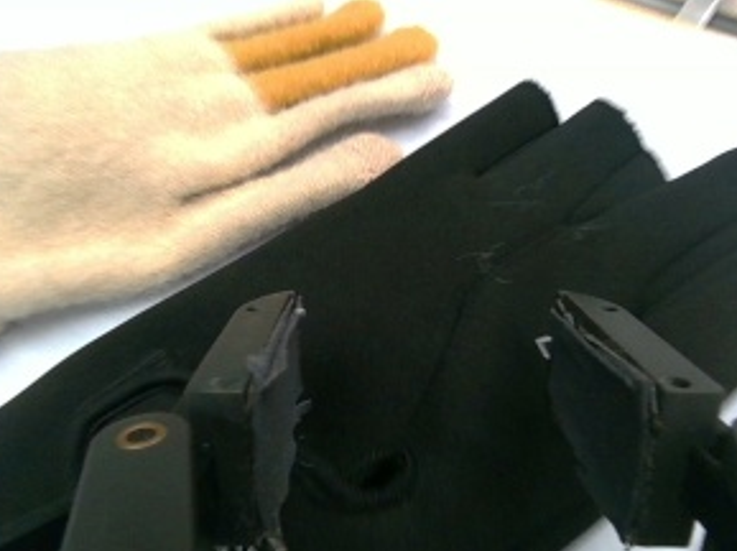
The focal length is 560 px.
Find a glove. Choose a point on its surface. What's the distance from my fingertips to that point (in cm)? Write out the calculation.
Where the fingertips would meet: pixel (422, 335), depth ≈ 11.2 cm
Glove: pixel (77, 169), depth ≈ 13.7 cm
Forward = object depth - fingertip depth = 13.7 - 11.2 = 2.5 cm
Right of the fingertips ≈ -8.4 cm
Down from the fingertips ≈ -4.0 cm
Distance = √(forward² + right² + down²) = √(2.5² + (-8.4)² + (-4.0)²) = 9.6 cm
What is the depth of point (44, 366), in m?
0.138
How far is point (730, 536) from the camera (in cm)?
6.2
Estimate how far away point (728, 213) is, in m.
0.152
